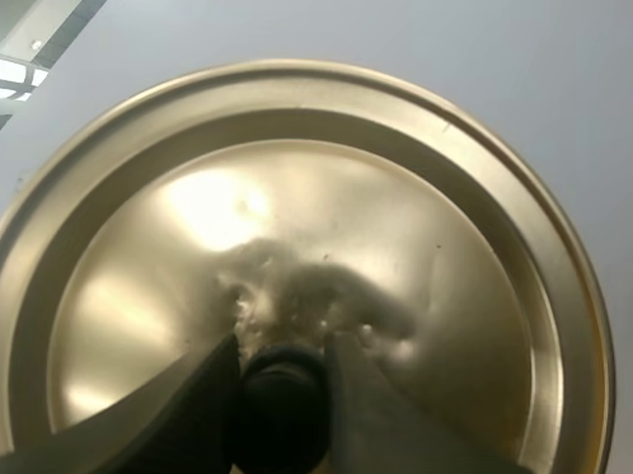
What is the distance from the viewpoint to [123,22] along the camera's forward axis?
398 mm

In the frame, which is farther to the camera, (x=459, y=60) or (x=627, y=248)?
(x=627, y=248)

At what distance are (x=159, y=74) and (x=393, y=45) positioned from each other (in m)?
0.198

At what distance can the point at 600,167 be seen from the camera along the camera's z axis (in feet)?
1.554

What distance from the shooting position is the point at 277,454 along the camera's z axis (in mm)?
114

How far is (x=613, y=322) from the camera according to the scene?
516mm

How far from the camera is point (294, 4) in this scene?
410 millimetres

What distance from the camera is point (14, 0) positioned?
281.0 cm

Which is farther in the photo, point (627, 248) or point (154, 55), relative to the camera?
point (627, 248)

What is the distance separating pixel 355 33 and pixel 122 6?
187mm

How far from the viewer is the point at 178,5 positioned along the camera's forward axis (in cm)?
40.0

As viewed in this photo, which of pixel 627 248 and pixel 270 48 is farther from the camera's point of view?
pixel 627 248

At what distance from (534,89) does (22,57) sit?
133.07 inches

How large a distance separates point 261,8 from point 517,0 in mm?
227

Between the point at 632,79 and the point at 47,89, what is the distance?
0.522 meters

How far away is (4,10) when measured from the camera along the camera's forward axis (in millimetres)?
2827

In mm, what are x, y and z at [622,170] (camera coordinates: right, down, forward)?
(307, -66, 478)

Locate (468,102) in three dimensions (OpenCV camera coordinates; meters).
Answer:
(0.139, -0.123, 0.444)

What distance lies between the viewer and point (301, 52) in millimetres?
418

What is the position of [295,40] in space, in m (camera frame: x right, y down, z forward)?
(-0.017, -0.165, 0.415)

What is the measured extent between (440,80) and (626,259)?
0.277 m
